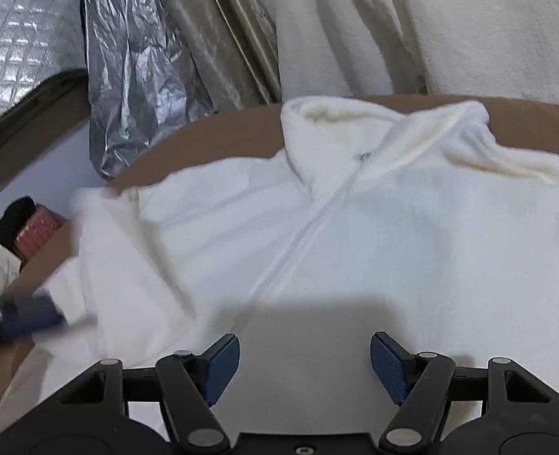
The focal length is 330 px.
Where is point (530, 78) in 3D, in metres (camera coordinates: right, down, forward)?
(0.390, -0.256, 0.389)

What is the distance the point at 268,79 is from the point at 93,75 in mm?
560

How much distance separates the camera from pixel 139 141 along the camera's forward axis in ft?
2.972

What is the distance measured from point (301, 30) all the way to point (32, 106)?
70.0 centimetres

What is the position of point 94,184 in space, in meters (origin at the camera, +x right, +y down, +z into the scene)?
(-0.556, -0.144, 0.901)

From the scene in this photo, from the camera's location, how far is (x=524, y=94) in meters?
0.403

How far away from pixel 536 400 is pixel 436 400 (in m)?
0.031

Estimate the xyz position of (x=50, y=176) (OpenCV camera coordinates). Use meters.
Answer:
(-0.662, -0.170, 0.805)

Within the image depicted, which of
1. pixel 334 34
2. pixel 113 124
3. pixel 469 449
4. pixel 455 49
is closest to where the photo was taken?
pixel 469 449

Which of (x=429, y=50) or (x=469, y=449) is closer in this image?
(x=469, y=449)

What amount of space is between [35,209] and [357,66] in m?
0.774

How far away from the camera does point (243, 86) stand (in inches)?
40.22

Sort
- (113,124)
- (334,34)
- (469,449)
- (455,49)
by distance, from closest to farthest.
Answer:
(469,449) < (455,49) < (334,34) < (113,124)

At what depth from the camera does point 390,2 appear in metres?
0.450

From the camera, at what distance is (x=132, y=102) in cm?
88.1

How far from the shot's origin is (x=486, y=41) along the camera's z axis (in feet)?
1.296

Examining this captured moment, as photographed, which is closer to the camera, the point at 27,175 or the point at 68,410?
the point at 68,410

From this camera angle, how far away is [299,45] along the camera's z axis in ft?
2.149

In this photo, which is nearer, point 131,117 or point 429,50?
point 429,50

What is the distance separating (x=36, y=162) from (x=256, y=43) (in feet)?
2.518

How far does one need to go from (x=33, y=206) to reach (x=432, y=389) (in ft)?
2.777

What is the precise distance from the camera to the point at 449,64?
0.433 metres

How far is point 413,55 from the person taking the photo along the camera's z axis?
48.4 cm
